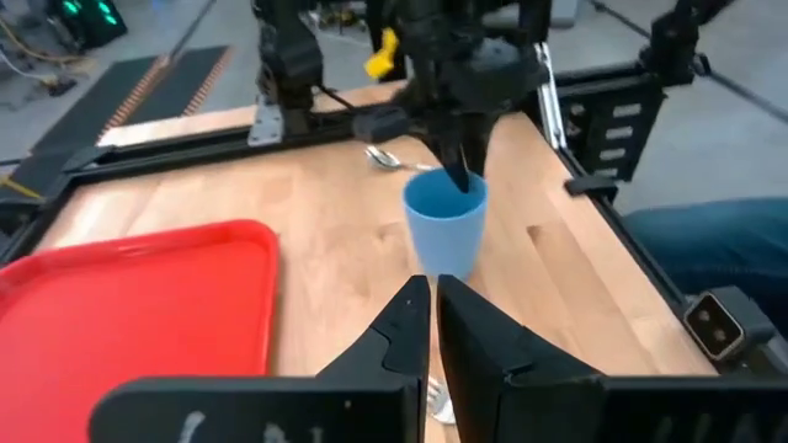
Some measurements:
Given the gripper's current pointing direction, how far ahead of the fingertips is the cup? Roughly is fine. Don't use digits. Twenty-two centimetres.
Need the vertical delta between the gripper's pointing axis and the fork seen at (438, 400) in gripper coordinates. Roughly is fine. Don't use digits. Down by nineteen centimetres.
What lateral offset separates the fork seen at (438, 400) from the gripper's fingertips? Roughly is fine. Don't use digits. Right by two centimetres.
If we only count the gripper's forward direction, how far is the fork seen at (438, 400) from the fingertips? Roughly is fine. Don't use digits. Sixteen centimetres.
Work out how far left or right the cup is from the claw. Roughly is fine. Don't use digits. Right by four centimetres.
